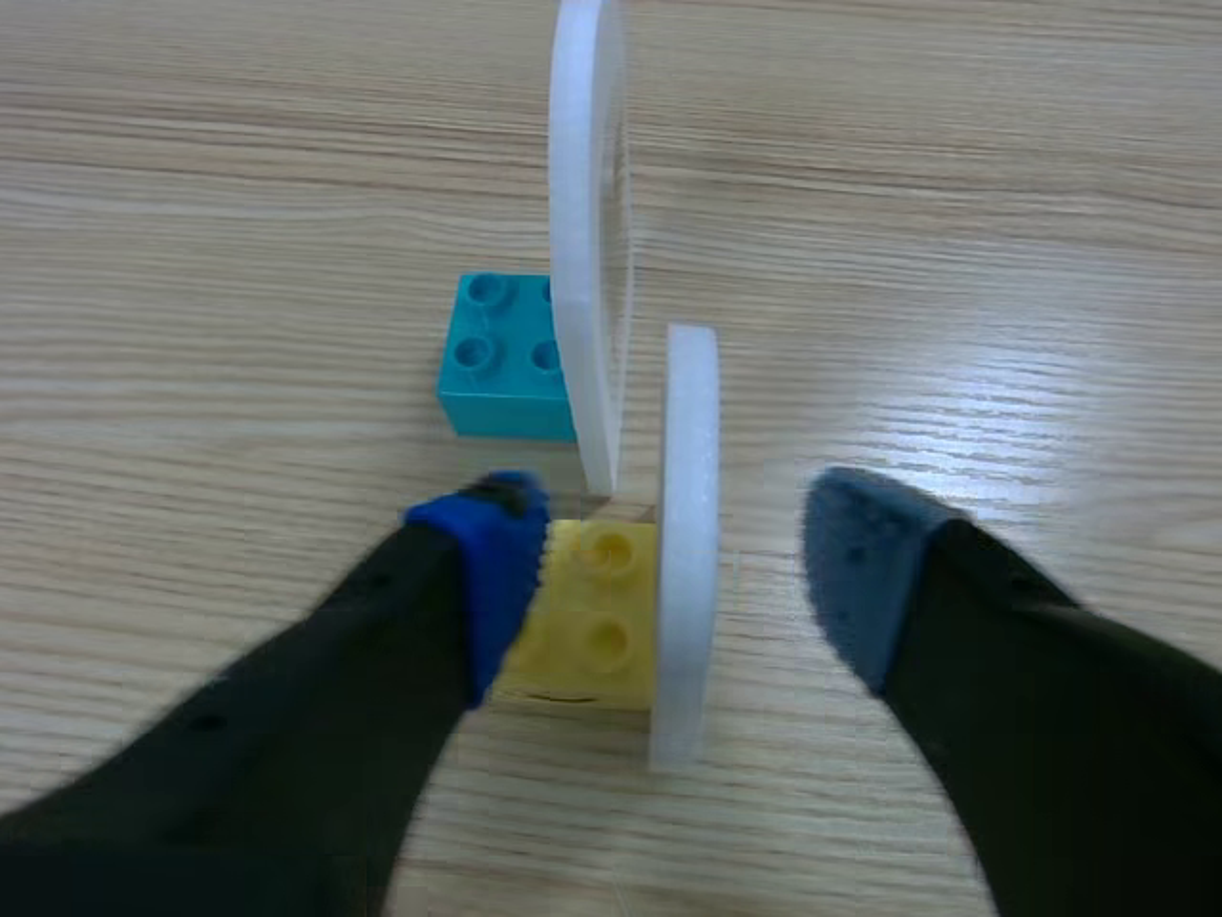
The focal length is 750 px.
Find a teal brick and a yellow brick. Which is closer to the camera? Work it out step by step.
Teal brick: at (503, 360), depth ~ 15.6 cm
Yellow brick: at (592, 618), depth ~ 13.0 cm
Depths: 13.0 < 15.6
Closer: yellow brick
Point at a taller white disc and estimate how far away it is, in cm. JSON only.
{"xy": [589, 230], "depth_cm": 10.1}
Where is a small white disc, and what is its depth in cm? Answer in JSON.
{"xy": [686, 556], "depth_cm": 9.2}
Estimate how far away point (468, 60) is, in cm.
23.0
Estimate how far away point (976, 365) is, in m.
0.183
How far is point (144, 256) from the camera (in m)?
0.197
